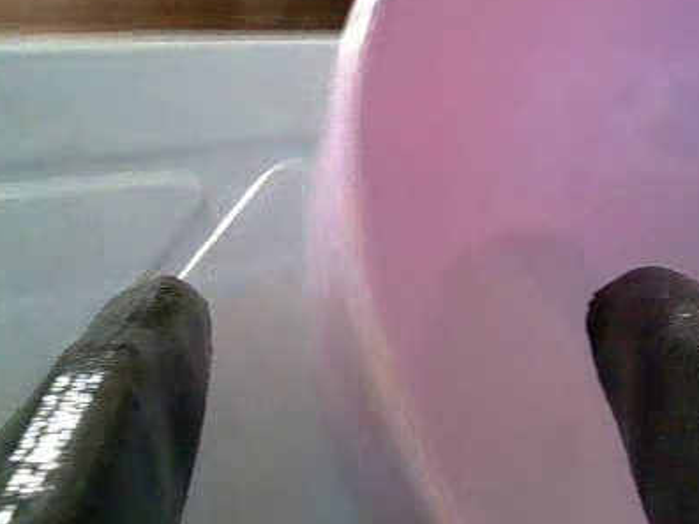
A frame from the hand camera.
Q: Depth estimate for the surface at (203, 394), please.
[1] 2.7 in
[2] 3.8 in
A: [2]
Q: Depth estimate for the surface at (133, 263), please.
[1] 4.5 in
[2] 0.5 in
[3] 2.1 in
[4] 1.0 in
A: [1]
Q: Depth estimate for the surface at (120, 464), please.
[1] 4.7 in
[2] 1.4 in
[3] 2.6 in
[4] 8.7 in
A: [3]
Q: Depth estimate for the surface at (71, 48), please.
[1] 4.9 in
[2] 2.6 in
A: [1]
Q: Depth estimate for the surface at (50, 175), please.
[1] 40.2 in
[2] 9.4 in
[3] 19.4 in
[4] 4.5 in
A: [4]
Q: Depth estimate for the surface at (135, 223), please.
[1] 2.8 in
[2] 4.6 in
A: [2]
